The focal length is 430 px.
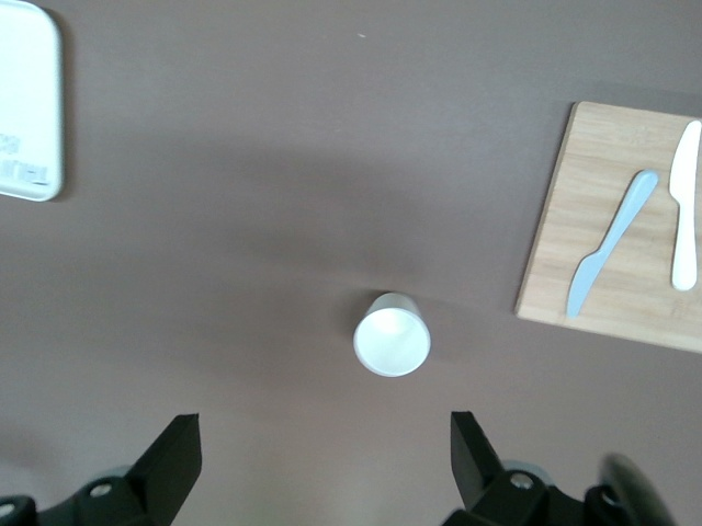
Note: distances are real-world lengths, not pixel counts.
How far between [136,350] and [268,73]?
39.9cm

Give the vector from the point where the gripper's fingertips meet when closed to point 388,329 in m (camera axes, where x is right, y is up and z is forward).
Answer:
(0.048, -0.008, 0.283)

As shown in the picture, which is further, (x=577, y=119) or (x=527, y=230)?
(x=527, y=230)

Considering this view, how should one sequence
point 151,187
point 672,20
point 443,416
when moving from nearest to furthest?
point 672,20 → point 151,187 → point 443,416

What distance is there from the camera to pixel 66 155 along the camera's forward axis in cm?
51.1

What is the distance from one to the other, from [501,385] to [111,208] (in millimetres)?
532

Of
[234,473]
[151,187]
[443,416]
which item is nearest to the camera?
[151,187]

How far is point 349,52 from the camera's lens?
1.461 ft

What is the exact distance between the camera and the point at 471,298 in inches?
19.74

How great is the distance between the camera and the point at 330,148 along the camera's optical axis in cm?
47.4

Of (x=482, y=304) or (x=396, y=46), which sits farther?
(x=482, y=304)

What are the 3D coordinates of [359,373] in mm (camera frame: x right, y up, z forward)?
(7, -139, 545)

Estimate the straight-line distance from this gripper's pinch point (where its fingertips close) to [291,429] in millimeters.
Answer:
453

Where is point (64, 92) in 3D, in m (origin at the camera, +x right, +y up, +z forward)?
(-0.338, 0.201, 0.491)

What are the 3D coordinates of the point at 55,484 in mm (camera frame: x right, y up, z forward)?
(-466, -344, 657)

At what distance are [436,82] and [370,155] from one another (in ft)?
0.331

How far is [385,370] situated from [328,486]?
0.255m

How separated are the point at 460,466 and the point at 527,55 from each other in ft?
1.399

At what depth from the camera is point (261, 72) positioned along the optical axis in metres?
0.461

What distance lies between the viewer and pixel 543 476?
0.552 metres

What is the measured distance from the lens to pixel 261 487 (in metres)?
0.611

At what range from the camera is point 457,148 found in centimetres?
45.8

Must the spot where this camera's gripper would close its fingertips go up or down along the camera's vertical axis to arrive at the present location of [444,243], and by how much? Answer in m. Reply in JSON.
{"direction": "up", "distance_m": 0.084}

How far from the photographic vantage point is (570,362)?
0.507 meters

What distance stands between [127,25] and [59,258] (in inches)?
11.86

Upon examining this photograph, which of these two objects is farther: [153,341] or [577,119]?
[153,341]

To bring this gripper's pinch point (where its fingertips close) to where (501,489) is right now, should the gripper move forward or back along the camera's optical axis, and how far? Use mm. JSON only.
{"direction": "back", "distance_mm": 63}
